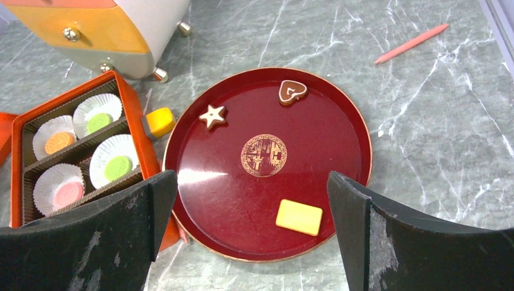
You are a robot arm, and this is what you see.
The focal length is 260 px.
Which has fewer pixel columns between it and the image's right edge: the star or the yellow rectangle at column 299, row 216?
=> the yellow rectangle
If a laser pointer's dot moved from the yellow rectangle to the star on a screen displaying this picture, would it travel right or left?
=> left
